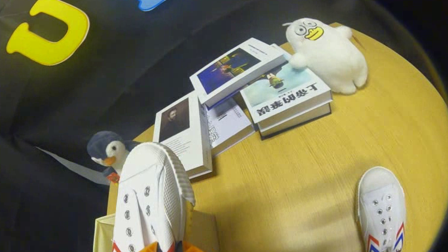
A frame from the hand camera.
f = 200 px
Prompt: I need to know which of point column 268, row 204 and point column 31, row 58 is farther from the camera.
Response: point column 31, row 58

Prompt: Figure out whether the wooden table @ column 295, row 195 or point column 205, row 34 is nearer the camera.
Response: wooden table @ column 295, row 195

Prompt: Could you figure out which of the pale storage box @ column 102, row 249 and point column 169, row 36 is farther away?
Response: point column 169, row 36

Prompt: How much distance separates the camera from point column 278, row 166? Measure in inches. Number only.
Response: 14.7

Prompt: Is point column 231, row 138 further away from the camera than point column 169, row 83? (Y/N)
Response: N

